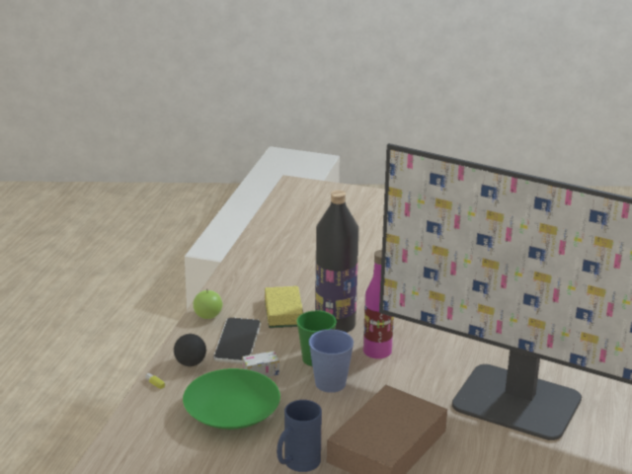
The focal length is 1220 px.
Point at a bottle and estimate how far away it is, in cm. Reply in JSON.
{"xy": [337, 263], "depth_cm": 246.9}
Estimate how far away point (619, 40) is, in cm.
466.9
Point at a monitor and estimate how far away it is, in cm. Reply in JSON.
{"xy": [510, 278], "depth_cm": 223.5}
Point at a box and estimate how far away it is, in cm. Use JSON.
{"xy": [387, 434], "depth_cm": 218.3}
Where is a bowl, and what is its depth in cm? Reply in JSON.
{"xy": [231, 398], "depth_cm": 235.0}
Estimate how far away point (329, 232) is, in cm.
244.4
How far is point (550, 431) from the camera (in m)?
2.265
